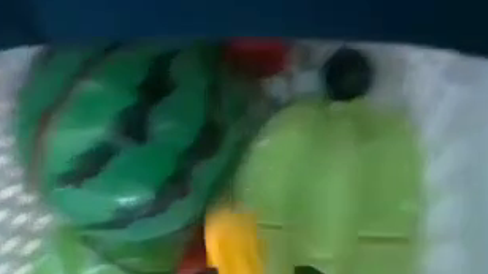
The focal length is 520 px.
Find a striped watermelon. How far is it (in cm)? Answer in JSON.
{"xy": [137, 125], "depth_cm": 12.2}
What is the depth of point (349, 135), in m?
0.129
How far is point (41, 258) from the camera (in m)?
0.178
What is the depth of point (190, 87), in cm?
12.5
